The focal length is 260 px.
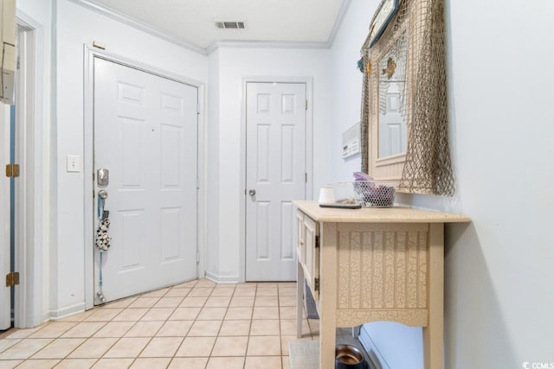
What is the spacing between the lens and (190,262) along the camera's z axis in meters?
2.66

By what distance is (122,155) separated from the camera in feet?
7.32

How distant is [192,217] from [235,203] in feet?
1.54

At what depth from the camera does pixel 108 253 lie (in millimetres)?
2143

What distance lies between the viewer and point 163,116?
2.47m

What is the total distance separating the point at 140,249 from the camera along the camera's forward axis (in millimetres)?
2332

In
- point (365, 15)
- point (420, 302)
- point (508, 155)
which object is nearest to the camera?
point (508, 155)

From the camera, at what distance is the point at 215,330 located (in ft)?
5.74

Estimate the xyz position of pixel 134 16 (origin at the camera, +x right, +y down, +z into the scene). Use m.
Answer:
(-1.24, -1.46, 2.25)

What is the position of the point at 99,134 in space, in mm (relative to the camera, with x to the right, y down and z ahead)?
(-1446, -410, 2111)

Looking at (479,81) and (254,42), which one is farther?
(254,42)

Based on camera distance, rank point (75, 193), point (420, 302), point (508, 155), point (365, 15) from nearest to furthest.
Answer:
point (508, 155), point (420, 302), point (365, 15), point (75, 193)

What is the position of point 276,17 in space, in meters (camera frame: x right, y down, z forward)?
(0.00, -1.44, 2.23)

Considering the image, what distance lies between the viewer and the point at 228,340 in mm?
1634

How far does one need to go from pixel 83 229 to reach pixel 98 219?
0.39 ft

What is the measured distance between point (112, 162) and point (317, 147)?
6.15ft

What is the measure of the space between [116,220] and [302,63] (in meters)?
2.29

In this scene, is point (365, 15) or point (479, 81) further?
point (365, 15)

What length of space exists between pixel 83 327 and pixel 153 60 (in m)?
2.26

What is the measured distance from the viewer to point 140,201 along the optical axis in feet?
7.64

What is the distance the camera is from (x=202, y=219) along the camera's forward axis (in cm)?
273

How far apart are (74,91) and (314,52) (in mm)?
2146
